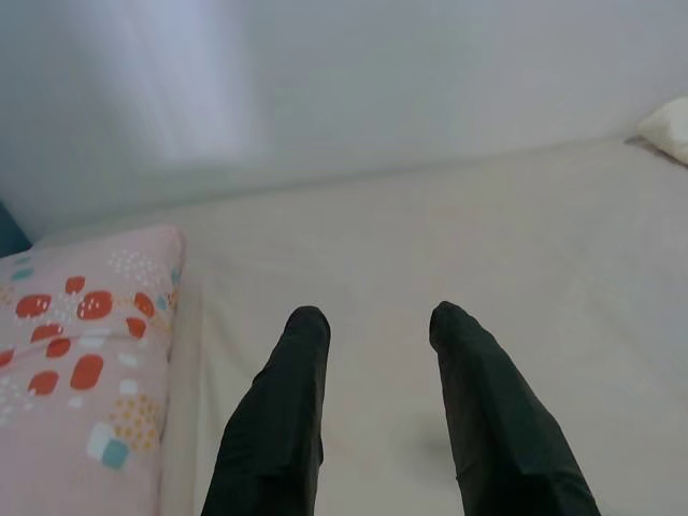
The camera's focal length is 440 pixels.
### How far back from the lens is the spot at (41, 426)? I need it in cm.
36.9 centimetres

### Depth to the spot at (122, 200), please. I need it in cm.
87.3 centimetres

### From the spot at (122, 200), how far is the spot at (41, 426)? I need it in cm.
59.8 centimetres

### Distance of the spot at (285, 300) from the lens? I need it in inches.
25.5 inches

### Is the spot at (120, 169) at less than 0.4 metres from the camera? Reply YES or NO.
NO

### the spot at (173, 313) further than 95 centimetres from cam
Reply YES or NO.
NO

